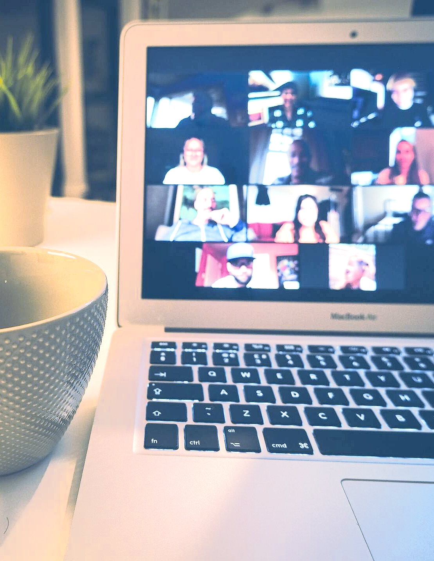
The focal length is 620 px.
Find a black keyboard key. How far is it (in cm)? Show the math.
Pixel: (175, 391)
Edge pixels: (147, 390), (203, 392)
Span in the image = √((203 − 147)² + (392 − 390)²) = 56 px
Real span ≈ 3.0 cm
Depth = focal length × real span ÷ span in the image = 620 × 3.0 ÷ 56 = 33.2 cm
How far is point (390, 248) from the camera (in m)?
0.417
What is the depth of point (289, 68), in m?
0.412
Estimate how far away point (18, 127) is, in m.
0.484
